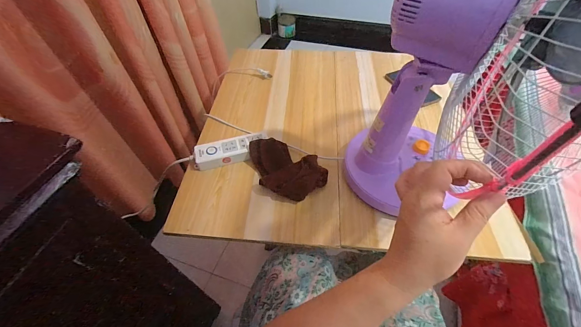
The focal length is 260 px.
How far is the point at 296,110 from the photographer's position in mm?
738

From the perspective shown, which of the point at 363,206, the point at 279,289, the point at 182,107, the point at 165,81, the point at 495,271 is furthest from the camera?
the point at 182,107

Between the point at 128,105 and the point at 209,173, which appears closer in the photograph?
the point at 209,173

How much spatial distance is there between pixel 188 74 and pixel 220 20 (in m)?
0.918

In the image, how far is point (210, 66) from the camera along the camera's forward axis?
1074 mm

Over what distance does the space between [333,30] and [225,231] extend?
1944 mm

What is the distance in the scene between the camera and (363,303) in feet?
0.838

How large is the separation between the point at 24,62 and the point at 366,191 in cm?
83.4

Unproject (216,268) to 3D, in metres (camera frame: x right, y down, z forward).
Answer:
(-0.289, 0.409, 1.010)

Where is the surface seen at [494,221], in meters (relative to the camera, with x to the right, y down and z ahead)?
(0.398, 0.114, 0.518)

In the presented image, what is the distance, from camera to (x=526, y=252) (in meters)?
0.490

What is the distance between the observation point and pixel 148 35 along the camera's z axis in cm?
82.4

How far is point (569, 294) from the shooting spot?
0.496 metres

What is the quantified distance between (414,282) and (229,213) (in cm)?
38.7

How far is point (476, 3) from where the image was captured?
0.961 ft

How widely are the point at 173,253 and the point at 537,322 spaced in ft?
3.253

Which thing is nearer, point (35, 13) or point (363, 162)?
point (363, 162)

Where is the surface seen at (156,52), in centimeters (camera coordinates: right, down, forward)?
(-44.1, -36.3, 86.7)

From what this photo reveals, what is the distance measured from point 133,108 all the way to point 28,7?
0.317m

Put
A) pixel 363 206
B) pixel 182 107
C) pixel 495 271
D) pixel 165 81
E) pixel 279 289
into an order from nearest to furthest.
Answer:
pixel 279 289, pixel 363 206, pixel 495 271, pixel 165 81, pixel 182 107

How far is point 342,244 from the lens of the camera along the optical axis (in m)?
0.499

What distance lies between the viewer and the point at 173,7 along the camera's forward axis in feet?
2.772

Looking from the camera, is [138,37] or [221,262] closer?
[138,37]
